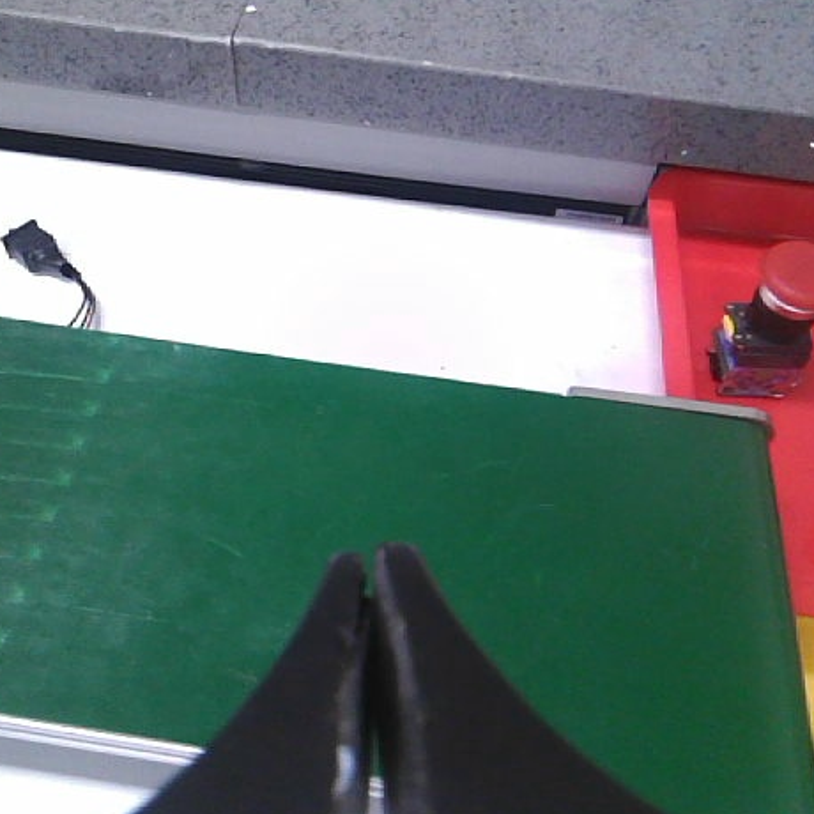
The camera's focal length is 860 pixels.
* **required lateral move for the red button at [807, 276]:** Right
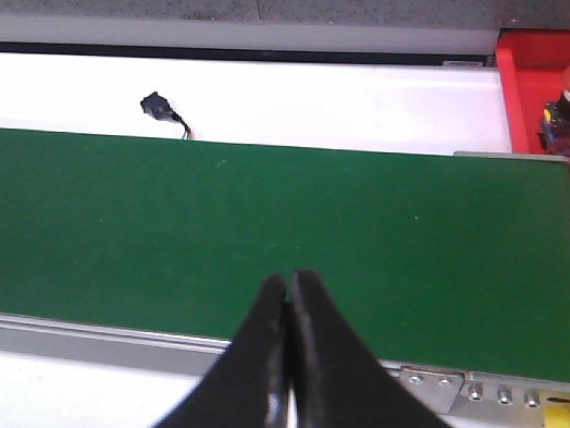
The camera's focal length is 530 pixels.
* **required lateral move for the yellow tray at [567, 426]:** Right
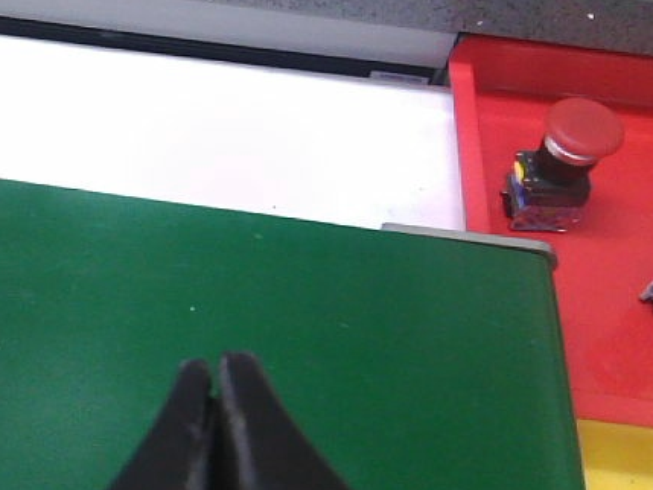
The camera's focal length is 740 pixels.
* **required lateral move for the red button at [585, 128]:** Right
